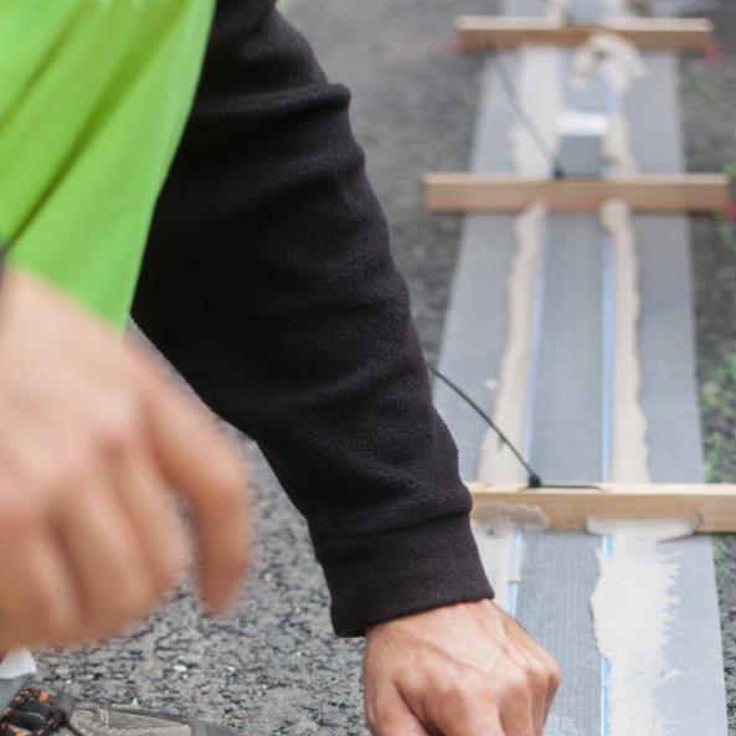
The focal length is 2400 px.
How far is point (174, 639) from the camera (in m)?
1.80
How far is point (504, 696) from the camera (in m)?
1.49
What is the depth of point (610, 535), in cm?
190.1
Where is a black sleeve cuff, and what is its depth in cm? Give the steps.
Pixel: (401, 574)
Opposite edges: (330, 591), (479, 555)
Span in the image = √((479 - 330)² + (591 - 555)²) = 153 px
Real span ≈ 9.6 cm
Depth = focal length · real span / span in the image = 2400 · 9.6 / 153 = 150.6 cm
